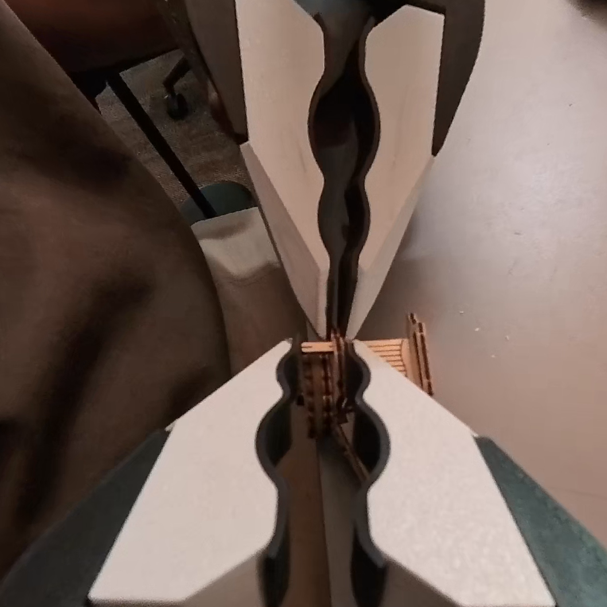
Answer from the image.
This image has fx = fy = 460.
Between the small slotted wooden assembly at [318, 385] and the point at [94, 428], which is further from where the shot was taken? The point at [94, 428]
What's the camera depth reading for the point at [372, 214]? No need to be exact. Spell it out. Fifteen centimetres
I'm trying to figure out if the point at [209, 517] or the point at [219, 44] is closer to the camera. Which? The point at [209, 517]
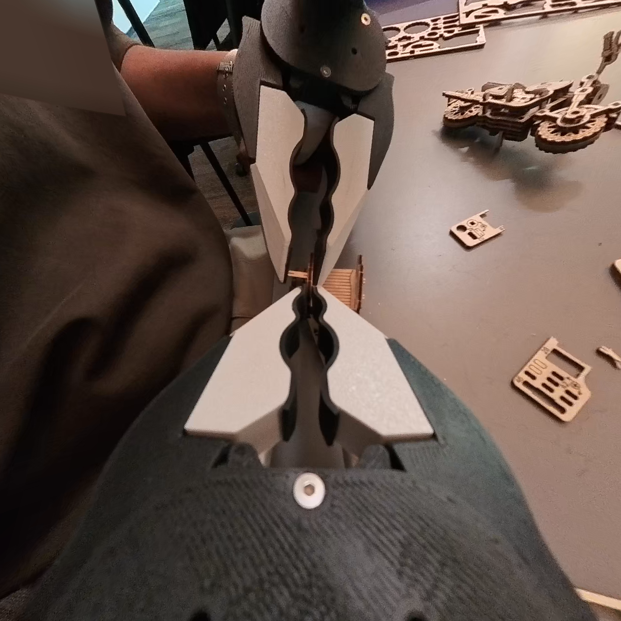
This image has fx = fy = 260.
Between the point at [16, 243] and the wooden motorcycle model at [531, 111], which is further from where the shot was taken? The wooden motorcycle model at [531, 111]
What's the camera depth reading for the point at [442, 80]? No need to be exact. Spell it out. Twenty-eight centimetres
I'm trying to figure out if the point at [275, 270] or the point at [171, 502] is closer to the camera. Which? The point at [171, 502]
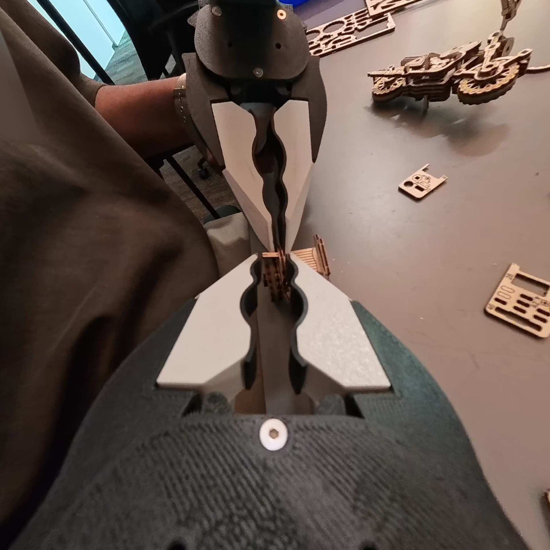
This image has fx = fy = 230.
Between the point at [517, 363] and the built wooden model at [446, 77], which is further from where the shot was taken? The built wooden model at [446, 77]
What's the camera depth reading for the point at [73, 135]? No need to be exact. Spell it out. Twenty-one centimetres
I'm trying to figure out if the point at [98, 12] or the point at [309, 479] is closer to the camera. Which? The point at [309, 479]
